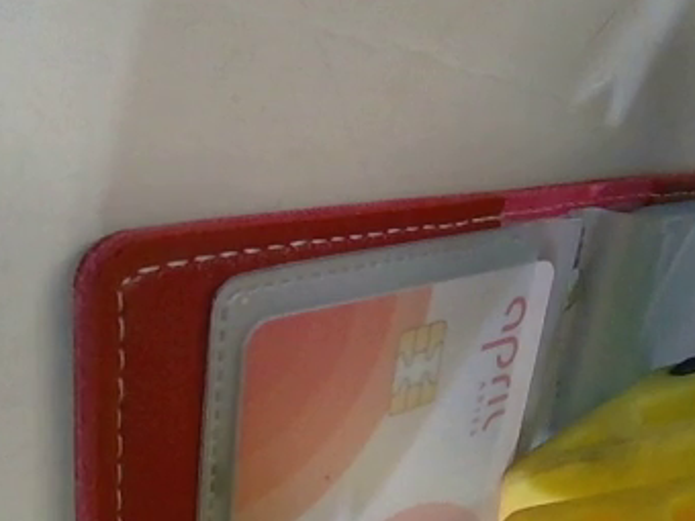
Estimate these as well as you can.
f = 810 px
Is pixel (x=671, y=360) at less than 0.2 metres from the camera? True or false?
True.
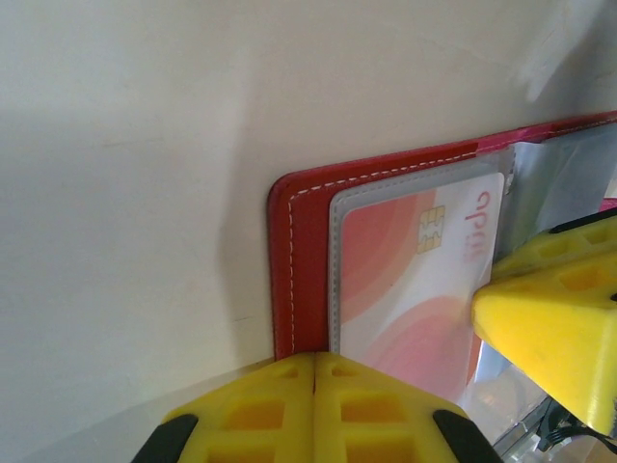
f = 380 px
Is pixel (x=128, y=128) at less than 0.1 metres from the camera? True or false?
True.
